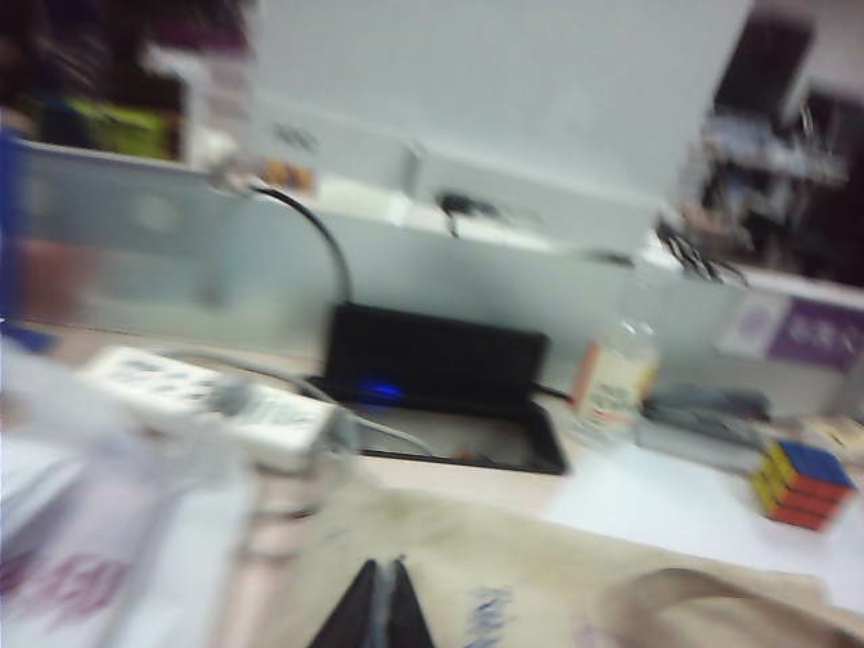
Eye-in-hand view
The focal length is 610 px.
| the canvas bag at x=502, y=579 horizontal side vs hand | right |
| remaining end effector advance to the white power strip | 319 millimetres |
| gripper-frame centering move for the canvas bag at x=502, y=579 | 47 millimetres to the right and 268 millimetres down |
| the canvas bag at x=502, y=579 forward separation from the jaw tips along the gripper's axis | 212 millimetres |
